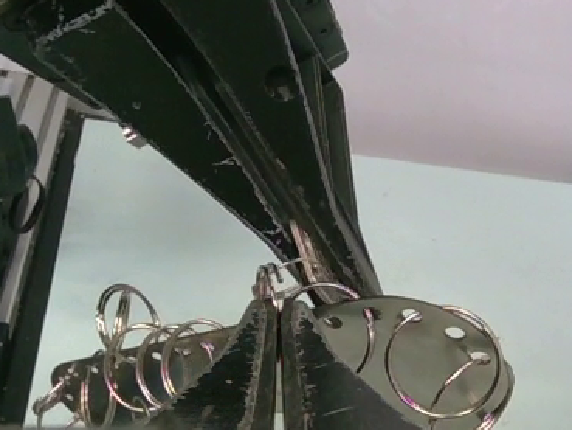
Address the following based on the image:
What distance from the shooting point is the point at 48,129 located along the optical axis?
676 millimetres

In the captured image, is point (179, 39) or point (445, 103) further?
point (445, 103)

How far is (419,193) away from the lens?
745 mm

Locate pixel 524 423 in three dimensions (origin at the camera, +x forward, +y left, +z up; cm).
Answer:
(51.9, -18.8, -16.4)

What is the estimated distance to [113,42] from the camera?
142 mm

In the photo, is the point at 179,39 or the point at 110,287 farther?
the point at 110,287

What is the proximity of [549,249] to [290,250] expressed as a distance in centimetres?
60.4

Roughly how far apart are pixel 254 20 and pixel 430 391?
8.9 cm

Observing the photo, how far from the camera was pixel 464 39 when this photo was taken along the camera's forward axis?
0.78 m

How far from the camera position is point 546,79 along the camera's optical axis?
82.1 centimetres

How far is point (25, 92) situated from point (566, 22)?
24.15 inches

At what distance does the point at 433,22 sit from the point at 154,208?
0.38 meters

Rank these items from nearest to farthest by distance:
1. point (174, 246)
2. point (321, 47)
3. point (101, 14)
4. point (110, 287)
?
1. point (101, 14)
2. point (321, 47)
3. point (110, 287)
4. point (174, 246)

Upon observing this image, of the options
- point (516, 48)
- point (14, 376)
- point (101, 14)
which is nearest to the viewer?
point (101, 14)

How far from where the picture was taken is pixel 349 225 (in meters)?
0.19

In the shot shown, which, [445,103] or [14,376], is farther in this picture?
[445,103]

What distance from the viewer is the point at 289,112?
161mm

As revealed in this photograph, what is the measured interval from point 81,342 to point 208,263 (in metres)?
0.14

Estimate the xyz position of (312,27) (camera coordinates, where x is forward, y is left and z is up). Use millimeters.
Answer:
(191, -7, 53)

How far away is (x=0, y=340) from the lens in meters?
0.46

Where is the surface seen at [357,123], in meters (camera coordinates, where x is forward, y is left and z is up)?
(0.835, -0.088, 0.113)

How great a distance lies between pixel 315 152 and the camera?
0.553 ft

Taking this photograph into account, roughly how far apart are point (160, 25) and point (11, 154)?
323 mm
